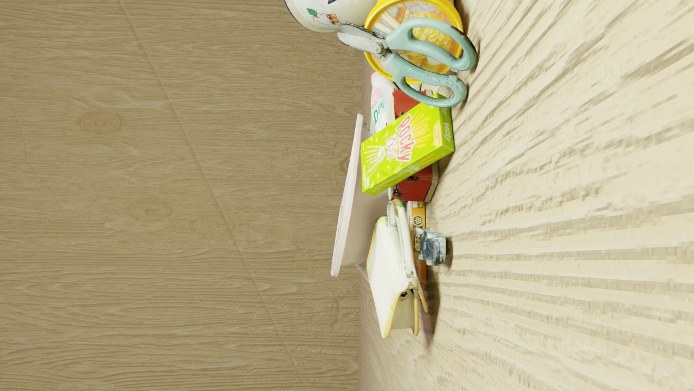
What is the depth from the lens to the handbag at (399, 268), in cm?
73.3
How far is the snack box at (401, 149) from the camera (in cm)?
68.4
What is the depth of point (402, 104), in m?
0.736
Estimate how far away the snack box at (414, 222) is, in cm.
83.5
